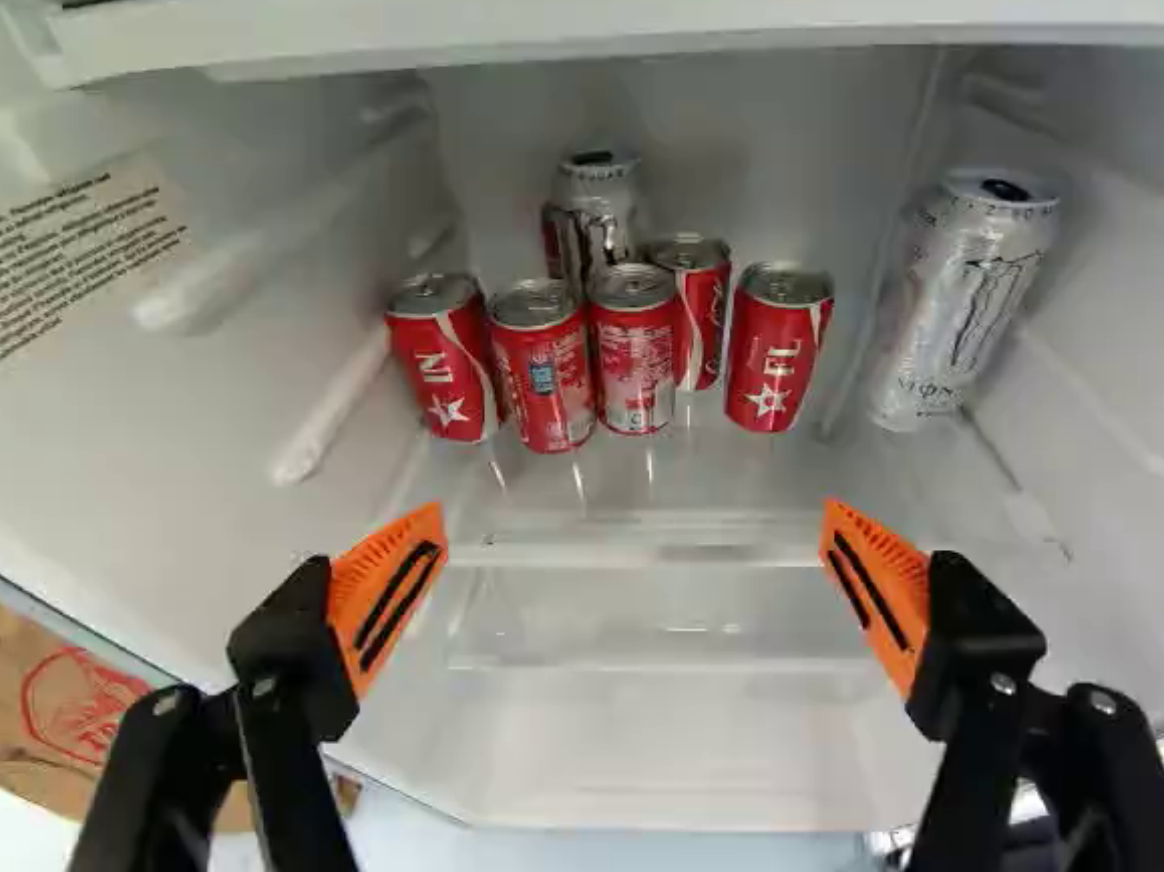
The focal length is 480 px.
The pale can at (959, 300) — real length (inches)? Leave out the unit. 6.0
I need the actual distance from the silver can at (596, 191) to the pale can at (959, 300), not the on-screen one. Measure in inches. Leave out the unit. 8.4
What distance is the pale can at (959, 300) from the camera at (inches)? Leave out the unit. 10.0
